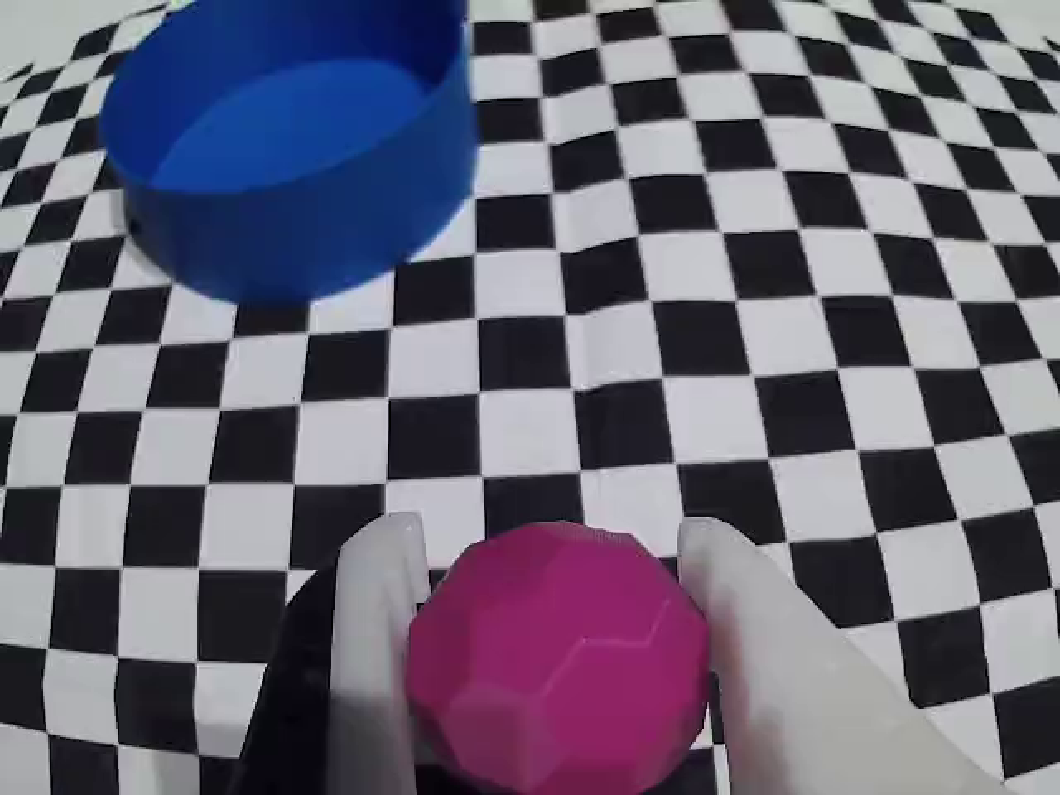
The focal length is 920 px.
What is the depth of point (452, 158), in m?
0.209
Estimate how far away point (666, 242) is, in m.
0.215
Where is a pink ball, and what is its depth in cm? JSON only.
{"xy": [557, 671], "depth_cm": 8.1}
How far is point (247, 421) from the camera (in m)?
0.188
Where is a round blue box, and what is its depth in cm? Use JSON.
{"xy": [289, 139], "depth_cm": 23.8}
